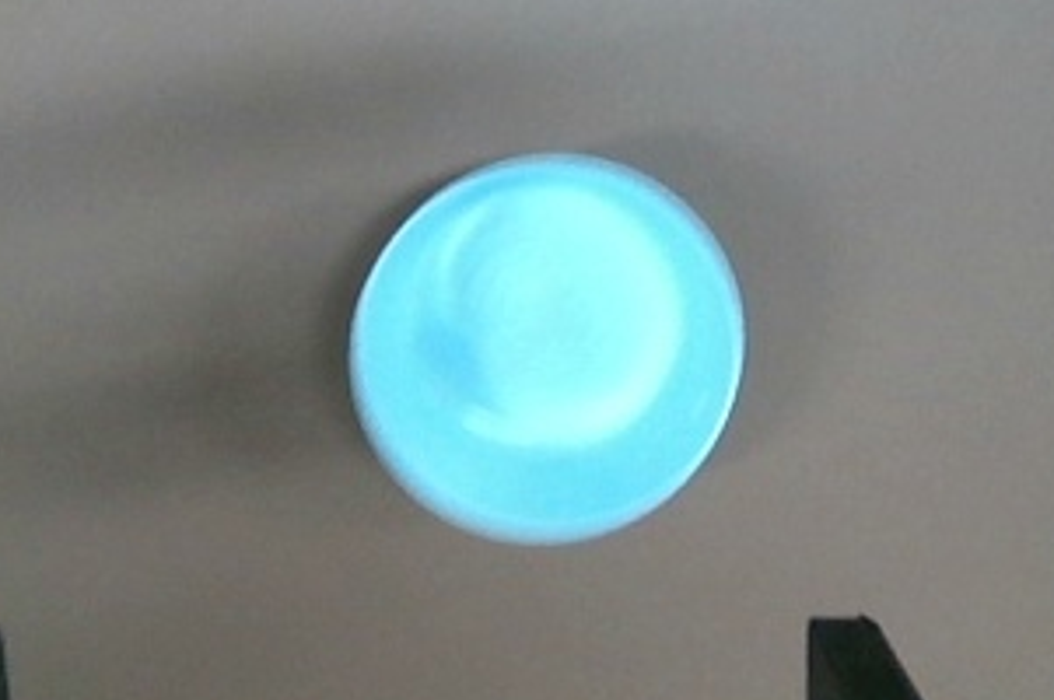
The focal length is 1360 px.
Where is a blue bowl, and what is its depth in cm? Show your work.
Position in the image: (548, 348)
Edge pixels: (407, 490), (689, 208)
Apparent span = sqrt((689 - 407)^2 + (490 - 208)^2) = 399 px
Real span: about 13.1 cm
Distance from the camera = focal length * real span / apparent span = 1360 * 13.1 / 399 = 44.7 cm
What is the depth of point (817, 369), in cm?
46.9
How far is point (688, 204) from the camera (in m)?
0.460
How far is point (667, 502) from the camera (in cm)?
47.7
